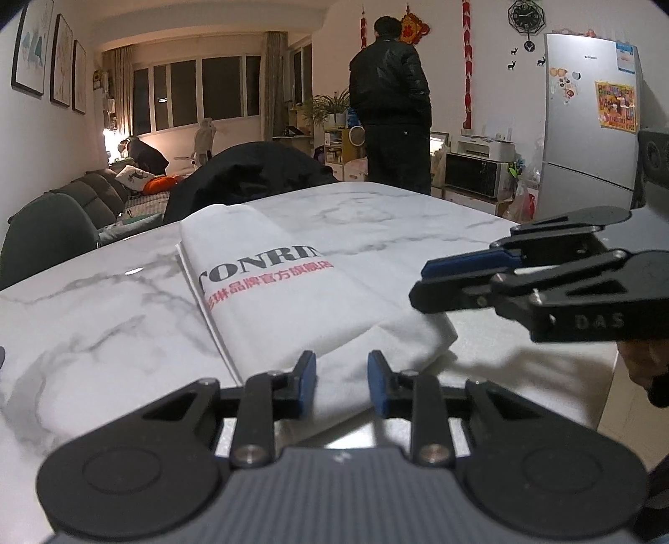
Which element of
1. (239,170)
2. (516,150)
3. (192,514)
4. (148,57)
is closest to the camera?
(192,514)

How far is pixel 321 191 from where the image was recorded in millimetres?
600

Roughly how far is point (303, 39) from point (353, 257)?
15.626 ft

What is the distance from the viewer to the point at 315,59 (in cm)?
323.0

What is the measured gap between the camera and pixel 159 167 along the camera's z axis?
125.09 inches

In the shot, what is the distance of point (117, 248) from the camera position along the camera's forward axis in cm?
39.0

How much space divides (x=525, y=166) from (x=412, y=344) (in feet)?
7.649

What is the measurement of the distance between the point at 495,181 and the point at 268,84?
388.8 cm

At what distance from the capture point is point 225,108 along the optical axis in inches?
162.49

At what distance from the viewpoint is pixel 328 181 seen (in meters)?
1.034

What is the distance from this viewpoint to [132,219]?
1047 mm

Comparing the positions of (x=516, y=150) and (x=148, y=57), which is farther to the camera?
(x=148, y=57)

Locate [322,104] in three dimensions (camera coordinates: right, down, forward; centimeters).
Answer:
(-27.0, -220.1, 325.3)

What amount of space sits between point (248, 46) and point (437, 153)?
380.6cm

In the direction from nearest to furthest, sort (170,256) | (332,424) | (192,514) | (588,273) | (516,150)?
(192,514) → (588,273) → (332,424) → (170,256) → (516,150)

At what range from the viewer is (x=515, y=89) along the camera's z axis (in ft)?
5.706

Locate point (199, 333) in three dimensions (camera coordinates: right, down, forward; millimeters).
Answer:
(-112, 34, 220)

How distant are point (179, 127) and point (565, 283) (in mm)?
5157

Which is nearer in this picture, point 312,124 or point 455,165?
point 455,165

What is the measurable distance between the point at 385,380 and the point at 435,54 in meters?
3.018

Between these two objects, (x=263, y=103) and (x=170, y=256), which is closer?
(x=170, y=256)

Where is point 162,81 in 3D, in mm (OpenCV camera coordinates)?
(-2780, -3167, 3356)

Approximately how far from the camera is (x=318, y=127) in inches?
137.32
